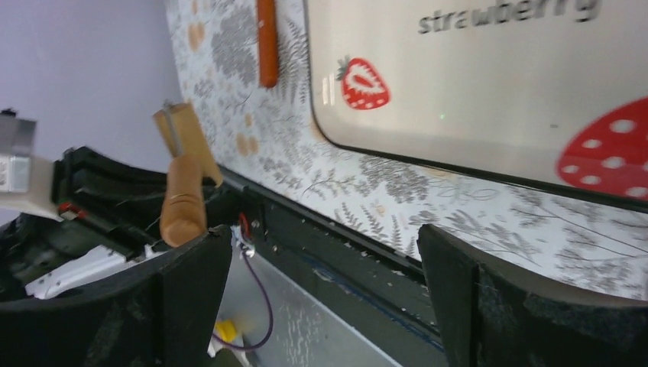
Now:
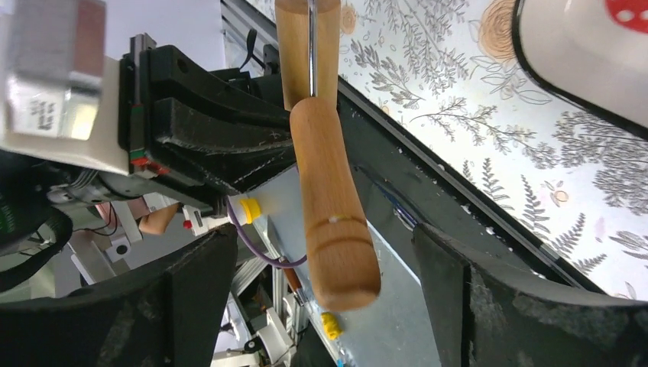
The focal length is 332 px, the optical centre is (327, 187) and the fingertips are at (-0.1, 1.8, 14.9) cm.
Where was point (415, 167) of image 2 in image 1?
[314, 228]
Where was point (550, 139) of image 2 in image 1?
[361, 176]
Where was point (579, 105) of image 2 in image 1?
[361, 152]
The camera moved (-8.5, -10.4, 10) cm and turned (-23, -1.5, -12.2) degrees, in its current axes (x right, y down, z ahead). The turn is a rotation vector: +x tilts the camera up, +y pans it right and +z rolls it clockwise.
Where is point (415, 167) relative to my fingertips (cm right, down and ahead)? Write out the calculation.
Same point in image 1: (314, 228)
Lens distortion: small
With the camera's turn undone = (314, 228) rotated by (23, 1.5, 12.2) degrees = (328, 90)
Parallax in x = 328 - 415 = -87 px
Pixels from centre = 328 - 327 = 1 px
Depth = (focal length × move right - pixels from centre × move ahead) / parallax = (332 × (-8.5) - 1 × 10) / (-87) = (-2822 - 10) / (-87) = -2832 / (-87) = 32.6 cm
Right of the camera = (x - centre x) × depth / focal length = (415 - 327) × 32.6 / 332 = 8.6 cm
Down from the camera = (y - centre y) × depth / focal length = (167 - 187) × 32.6 / 332 = -2.0 cm
From the fingertips = (right, down, depth) - fingertips = (8.6, -2.0, 32.6) - (-0.1, 1.8, 14.9) = (8.7, -3.8, 17.7) cm
Between the fingers? no
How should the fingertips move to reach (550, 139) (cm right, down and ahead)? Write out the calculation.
Same point in image 1: (361, 176)
Lens distortion: small
With the camera's turn undone = (361, 176) rotated by (23, 1.5, 12.2) degrees = (391, 43)
Parallax in x = 391 - 550 = -159 px
Pixels from centre = 391 - 327 = 64 px
Depth = (focal length × move right - pixels from centre × move ahead) / parallax = (332 × (-8.5) - 64 × 10) / (-159) = (-2822 - 640) / (-159) = -3462 / (-159) = 21.8 cm
Right of the camera ≈ 14.9 cm
Down from the camera ≈ -3.2 cm
From the fingertips = (right, down, depth) - fingertips = (14.9, -3.2, 21.8) - (-0.1, 1.8, 14.9) = (15.0, -5.0, 6.9) cm
Between the fingers? no
